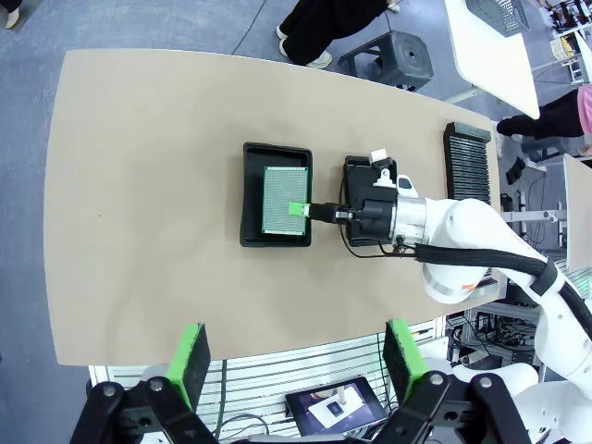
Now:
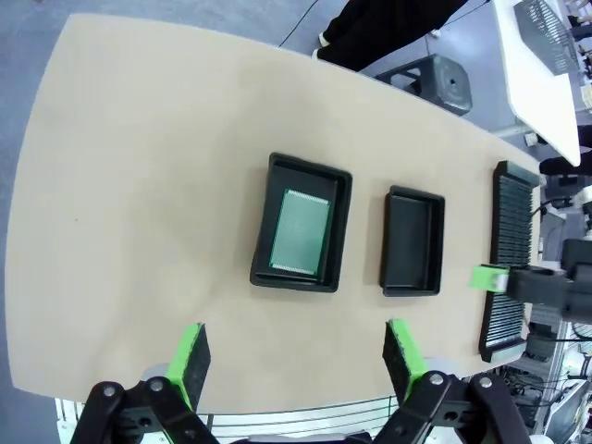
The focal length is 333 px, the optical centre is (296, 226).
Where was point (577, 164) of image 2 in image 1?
[537, 117]
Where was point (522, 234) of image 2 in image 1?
[479, 185]
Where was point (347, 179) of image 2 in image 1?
[308, 156]
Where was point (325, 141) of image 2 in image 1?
[286, 127]
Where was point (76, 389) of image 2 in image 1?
[110, 354]
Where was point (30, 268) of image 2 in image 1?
[64, 259]
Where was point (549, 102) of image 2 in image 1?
[501, 63]
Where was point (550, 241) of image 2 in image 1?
[532, 195]
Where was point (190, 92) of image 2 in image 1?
[174, 104]
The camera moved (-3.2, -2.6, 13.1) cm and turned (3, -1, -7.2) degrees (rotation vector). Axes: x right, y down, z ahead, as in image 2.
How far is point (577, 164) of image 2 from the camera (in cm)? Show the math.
Same point in image 1: (537, 117)
Lens distortion: too large to triangulate
Estimated depth: about 98.2 cm
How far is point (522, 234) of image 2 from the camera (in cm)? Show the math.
Same point in image 1: (479, 185)
Lens distortion: too large to triangulate
Estimated depth: about 72.2 cm
